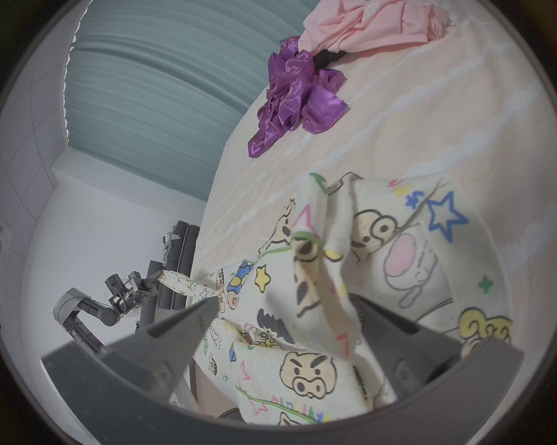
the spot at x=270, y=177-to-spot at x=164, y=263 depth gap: 56.1in
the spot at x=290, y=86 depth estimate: 9.5in
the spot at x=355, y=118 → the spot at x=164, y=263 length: 92.0in
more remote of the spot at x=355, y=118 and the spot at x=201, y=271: The spot at x=201, y=271
